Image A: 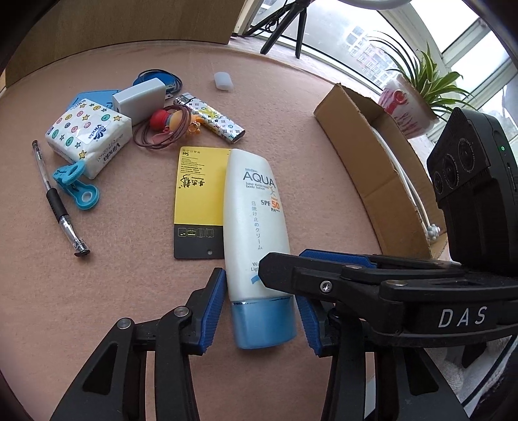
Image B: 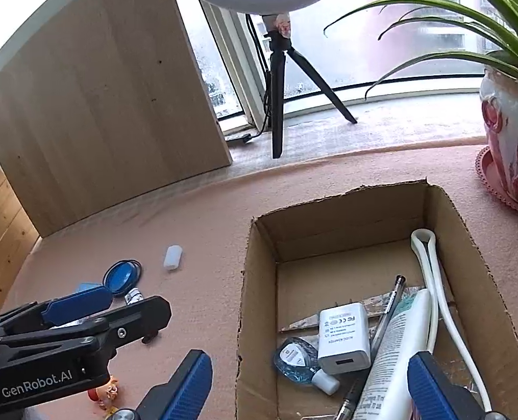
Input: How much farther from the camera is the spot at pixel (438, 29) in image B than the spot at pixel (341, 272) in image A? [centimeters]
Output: 37.5 centimetres
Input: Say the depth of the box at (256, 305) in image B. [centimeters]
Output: about 23.3 centimetres
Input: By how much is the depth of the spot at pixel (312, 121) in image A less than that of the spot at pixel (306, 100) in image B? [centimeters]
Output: 32.9 centimetres
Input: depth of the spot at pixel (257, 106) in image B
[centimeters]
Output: about 55.0 centimetres
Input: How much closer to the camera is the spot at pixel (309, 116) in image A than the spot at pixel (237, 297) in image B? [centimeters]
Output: 4.8 centimetres
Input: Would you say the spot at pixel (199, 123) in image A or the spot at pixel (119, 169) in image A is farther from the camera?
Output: the spot at pixel (199, 123) in image A
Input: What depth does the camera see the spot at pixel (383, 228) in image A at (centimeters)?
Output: about 20.0 centimetres
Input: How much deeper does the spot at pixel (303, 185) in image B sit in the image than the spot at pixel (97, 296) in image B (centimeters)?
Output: about 18.3 centimetres
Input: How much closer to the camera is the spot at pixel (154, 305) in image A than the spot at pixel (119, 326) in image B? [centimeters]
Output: 3.9 centimetres
